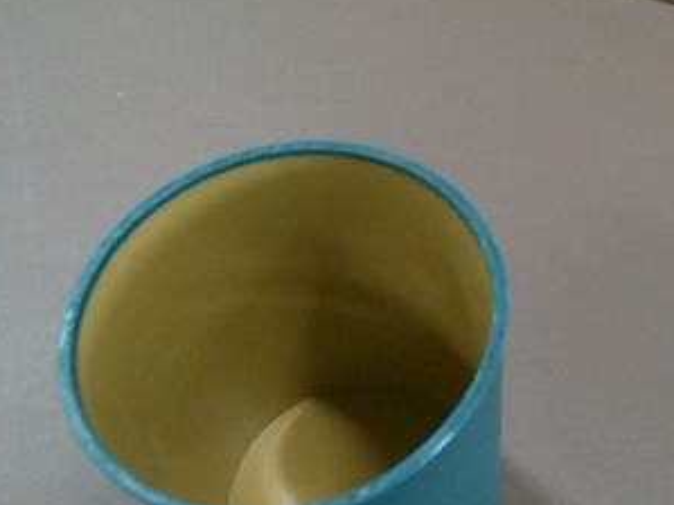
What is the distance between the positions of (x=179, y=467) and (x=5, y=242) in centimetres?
14.6

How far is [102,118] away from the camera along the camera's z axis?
354 millimetres

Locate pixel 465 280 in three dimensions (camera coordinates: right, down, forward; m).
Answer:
(0.027, 0.006, 0.179)

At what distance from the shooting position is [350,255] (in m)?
0.20

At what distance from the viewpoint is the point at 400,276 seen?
7.97 inches

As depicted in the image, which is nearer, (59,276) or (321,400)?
(321,400)

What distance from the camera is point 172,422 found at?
0.21 metres

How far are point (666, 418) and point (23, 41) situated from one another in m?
0.30

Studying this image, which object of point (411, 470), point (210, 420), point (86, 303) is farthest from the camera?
point (210, 420)

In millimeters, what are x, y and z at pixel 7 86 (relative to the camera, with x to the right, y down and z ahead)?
(-132, -66, 375)

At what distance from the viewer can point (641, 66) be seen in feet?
1.06

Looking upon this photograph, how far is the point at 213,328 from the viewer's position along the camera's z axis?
0.21m

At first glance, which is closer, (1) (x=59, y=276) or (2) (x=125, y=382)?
(2) (x=125, y=382)

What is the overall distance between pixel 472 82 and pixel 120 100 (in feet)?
0.45

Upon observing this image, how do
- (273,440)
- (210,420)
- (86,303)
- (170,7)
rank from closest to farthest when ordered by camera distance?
(86,303) < (210,420) < (273,440) < (170,7)

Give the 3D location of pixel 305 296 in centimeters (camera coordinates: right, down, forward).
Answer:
(-0.7, 1.1, 21.6)

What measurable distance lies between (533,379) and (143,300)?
120 mm

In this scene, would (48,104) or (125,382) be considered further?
(48,104)

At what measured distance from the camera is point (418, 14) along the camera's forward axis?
14.30 inches

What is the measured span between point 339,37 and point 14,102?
132 millimetres

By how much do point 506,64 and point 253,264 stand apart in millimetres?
173

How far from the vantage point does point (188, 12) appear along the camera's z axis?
0.39 metres

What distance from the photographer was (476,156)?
0.31 metres
